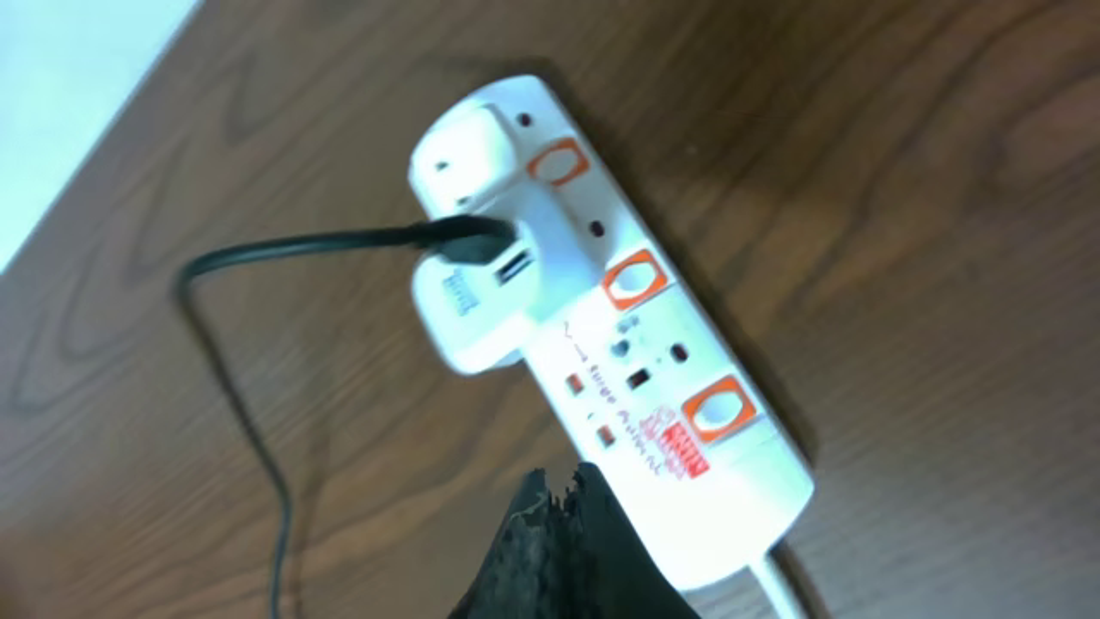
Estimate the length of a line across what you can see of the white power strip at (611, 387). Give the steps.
True size ≈ 20.1 cm
Opposite edges: (431, 128), (738, 570)
Size in pixels = √((738 - 431)² + (570 - 128)²) = 538 px
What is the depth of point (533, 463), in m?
0.242
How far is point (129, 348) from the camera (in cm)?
37.5
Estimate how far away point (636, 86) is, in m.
0.224
